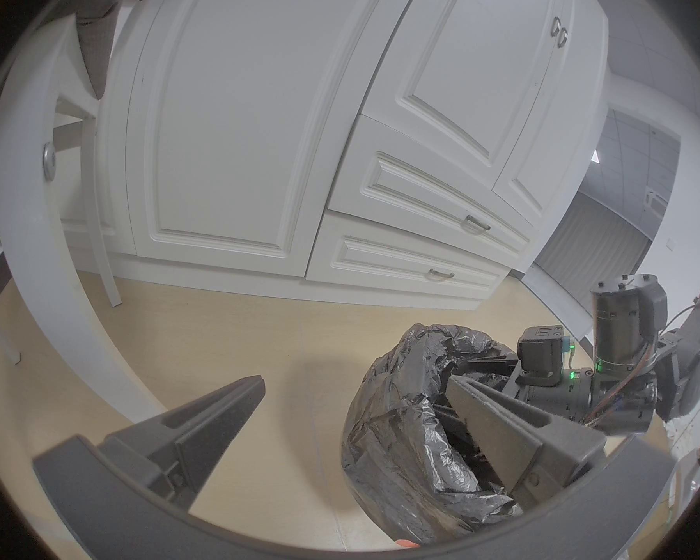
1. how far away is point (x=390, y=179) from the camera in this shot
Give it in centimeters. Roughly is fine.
37 cm
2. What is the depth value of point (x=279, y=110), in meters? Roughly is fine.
0.25 m
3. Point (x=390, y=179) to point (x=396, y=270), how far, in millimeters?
254 mm
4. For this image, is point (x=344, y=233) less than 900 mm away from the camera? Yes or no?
Yes
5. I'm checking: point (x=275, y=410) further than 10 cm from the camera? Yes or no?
Yes
